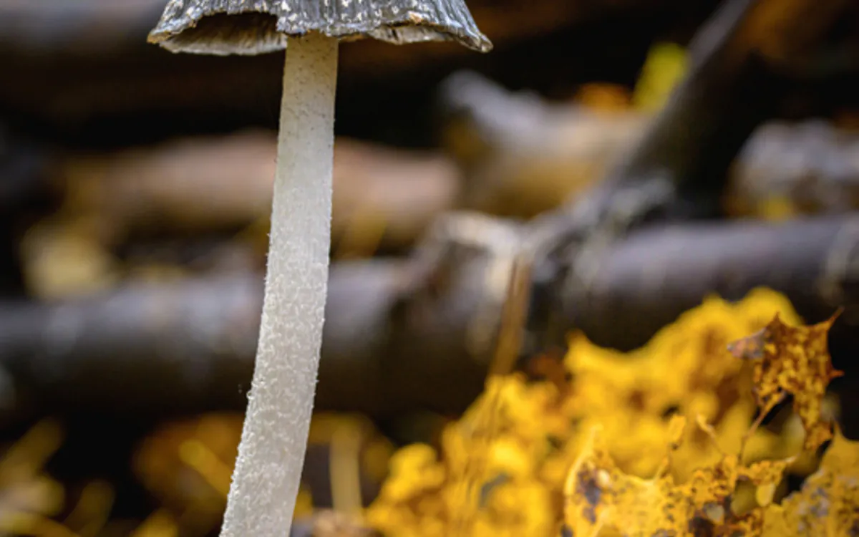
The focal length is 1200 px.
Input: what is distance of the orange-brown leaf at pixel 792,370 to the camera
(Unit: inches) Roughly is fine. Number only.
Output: 10
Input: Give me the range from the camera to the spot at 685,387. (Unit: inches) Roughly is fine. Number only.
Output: 13
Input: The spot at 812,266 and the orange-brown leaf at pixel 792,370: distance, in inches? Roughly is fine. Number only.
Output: 4
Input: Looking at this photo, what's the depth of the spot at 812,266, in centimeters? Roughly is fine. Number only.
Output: 33
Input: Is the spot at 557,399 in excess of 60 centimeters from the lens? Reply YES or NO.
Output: NO
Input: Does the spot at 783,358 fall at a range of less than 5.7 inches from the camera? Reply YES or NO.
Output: NO
